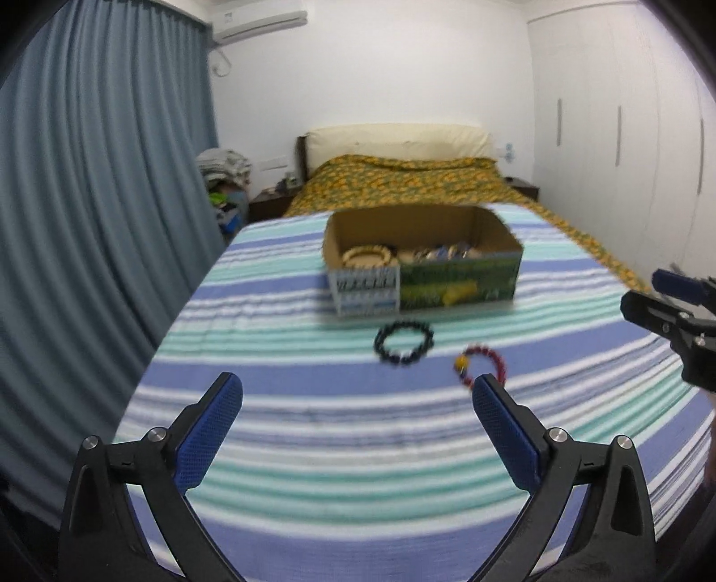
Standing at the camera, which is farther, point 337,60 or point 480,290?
point 337,60

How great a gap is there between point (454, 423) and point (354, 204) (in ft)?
5.51

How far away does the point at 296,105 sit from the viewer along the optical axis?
1.96 metres

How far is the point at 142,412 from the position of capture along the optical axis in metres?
0.26

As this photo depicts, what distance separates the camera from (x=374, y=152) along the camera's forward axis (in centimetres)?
207.5

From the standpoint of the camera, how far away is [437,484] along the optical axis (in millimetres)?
191

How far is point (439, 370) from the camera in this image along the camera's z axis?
0.30 m

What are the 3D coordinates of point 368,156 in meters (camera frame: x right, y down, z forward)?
(0.112, -1.160, 2.077)

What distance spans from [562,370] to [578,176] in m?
2.43

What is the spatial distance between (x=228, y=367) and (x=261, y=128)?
2480 millimetres

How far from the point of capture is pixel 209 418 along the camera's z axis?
0.08 metres

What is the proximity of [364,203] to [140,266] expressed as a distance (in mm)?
1429

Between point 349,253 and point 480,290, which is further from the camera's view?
point 349,253

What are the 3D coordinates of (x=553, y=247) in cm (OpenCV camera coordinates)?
(44.8, -11.0, 50.1)

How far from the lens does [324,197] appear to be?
74.23 inches

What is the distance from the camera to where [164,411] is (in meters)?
0.26

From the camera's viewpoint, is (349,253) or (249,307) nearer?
(249,307)

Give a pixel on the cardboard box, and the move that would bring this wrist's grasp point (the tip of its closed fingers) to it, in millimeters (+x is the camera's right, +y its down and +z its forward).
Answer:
(420,286), offset (86, -47, 225)
